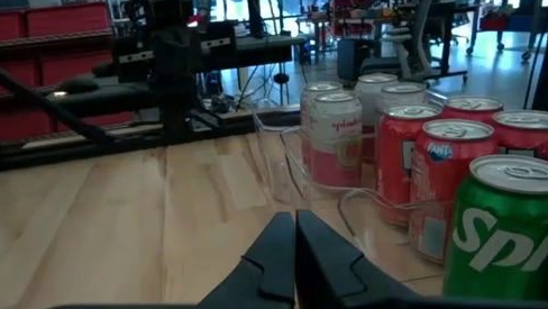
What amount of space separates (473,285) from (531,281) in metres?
0.03

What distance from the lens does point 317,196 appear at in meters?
0.49

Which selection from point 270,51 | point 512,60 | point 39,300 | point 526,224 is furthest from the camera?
point 512,60

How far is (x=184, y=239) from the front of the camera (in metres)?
0.42

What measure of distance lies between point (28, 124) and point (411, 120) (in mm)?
2480

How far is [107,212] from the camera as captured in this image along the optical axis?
1.606 ft

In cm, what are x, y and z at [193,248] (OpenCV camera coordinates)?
(-9.0, 10.5, 39.9)

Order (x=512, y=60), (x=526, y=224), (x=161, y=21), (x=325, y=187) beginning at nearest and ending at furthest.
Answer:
(x=526, y=224)
(x=325, y=187)
(x=161, y=21)
(x=512, y=60)

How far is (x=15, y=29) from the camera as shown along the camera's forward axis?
7.448 ft

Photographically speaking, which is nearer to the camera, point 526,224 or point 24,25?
point 526,224

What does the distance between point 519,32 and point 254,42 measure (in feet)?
15.83

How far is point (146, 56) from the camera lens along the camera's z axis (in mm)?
541

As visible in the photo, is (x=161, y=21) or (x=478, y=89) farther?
(x=478, y=89)

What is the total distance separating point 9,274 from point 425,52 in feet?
11.60

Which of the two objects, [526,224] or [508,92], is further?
[508,92]

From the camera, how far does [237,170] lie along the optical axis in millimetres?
596

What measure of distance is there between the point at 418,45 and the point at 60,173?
3.27 m

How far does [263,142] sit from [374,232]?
34.4cm

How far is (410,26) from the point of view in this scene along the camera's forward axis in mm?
3456

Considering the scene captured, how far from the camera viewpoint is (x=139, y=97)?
1.02 metres

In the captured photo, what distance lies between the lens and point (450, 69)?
14.558 ft

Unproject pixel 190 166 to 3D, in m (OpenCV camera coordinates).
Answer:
(-0.145, 0.022, 0.622)

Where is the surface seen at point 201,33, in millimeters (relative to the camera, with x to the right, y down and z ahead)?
(-113, -187, 562)
